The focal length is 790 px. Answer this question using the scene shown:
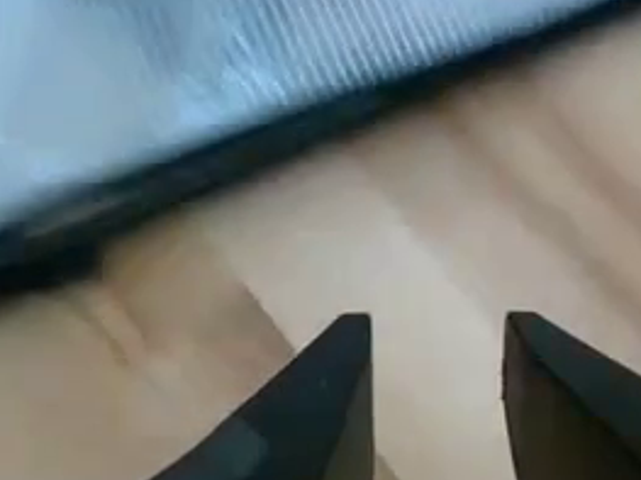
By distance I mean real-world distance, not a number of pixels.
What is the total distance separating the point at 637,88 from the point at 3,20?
18.4cm

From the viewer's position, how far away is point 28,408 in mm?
231

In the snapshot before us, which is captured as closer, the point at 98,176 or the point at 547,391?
the point at 547,391

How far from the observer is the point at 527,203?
22.8 centimetres

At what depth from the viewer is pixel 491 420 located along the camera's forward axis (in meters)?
0.216

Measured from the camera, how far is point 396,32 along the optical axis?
224mm

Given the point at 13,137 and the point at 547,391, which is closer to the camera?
the point at 547,391

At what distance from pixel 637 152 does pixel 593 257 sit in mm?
35

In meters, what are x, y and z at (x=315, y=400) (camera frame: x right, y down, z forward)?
(0.000, 0.015, 0.077)

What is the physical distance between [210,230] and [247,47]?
0.054 metres

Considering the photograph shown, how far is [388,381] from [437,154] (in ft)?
0.222

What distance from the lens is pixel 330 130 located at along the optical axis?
0.235m

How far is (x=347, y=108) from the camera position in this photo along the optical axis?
0.228m

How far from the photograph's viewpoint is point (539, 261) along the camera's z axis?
224 mm

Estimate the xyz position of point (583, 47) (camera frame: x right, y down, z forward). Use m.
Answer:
(0.081, -0.059, 0.236)

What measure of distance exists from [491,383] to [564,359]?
13.5 cm

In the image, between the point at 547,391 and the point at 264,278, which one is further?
the point at 264,278

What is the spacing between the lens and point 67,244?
0.226 meters

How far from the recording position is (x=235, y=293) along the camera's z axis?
23.1 centimetres

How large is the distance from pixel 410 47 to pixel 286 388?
161 mm

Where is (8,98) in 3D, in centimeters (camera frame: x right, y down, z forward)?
(-8.5, -3.9, 22.2)
